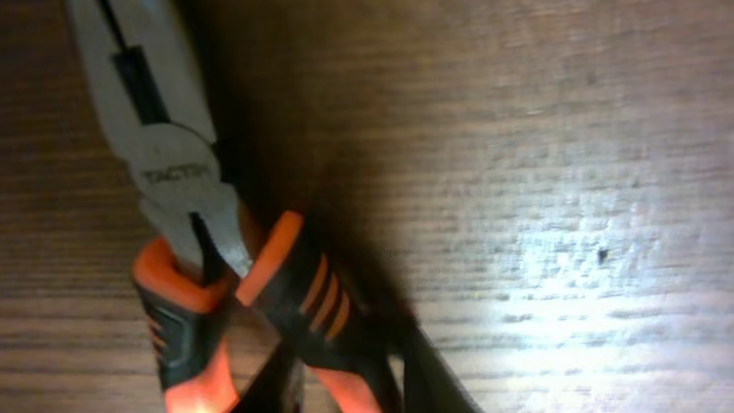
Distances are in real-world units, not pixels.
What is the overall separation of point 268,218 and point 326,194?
0.044 feet

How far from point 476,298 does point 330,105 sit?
55 mm

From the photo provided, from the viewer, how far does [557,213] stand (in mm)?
80

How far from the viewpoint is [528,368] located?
9.9 cm

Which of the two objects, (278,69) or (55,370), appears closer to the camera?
(278,69)

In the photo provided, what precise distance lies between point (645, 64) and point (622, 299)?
51 millimetres

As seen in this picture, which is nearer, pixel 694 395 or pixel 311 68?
pixel 311 68

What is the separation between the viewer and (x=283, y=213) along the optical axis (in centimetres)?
8.2

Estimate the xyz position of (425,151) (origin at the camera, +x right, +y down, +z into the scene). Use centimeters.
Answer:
(1.1, -1.1, 7.5)

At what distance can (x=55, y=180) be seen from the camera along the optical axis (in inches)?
3.22

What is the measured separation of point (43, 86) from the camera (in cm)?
7.3

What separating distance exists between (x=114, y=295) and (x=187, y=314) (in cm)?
3.3

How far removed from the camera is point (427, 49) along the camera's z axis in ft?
0.221

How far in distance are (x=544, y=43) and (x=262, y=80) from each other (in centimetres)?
5.0

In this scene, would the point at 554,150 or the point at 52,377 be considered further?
the point at 52,377

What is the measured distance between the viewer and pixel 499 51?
0.067m

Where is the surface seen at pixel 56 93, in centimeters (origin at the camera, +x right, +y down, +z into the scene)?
(-6.1, -2.2, 7.3)

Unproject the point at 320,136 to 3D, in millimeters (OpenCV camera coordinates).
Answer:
(-9, -14, 75)

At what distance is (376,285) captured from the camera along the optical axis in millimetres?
89

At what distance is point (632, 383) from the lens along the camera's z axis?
0.099 m

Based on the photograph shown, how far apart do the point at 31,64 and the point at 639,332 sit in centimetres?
14.2
